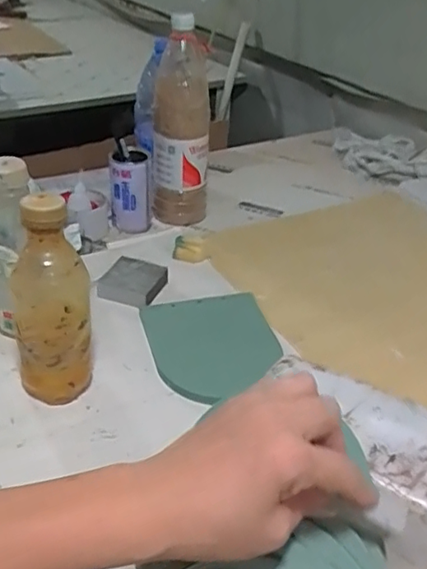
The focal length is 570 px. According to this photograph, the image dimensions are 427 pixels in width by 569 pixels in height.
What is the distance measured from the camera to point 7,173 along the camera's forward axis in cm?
56.3

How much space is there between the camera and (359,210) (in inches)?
40.05

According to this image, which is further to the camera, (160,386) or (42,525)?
(160,386)

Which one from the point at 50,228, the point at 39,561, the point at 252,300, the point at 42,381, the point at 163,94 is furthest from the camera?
the point at 163,94

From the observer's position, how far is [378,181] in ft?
3.896

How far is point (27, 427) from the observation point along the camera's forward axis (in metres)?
0.560

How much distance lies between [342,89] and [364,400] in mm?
1142

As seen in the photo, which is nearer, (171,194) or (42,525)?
(42,525)

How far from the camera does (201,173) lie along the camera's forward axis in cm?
94.2

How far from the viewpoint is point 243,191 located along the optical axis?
1.105 m

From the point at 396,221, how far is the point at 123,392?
1.978 feet

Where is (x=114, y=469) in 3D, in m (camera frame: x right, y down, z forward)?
(-0.052, 0.098, 0.295)

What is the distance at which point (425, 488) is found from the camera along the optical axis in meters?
0.406

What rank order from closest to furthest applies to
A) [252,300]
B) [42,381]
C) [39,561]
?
[39,561]
[42,381]
[252,300]

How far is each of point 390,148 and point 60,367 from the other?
37.31 inches

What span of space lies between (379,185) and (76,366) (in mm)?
813

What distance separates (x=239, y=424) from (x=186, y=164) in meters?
0.673

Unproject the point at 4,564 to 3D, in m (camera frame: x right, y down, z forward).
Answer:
(-0.094, 0.126, 0.247)

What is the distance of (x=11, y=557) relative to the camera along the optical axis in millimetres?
248

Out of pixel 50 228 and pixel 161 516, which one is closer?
pixel 161 516

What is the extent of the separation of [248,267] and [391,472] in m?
0.444

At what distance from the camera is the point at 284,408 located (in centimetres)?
30.5

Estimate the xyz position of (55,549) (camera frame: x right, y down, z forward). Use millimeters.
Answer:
(-73, 123, 256)
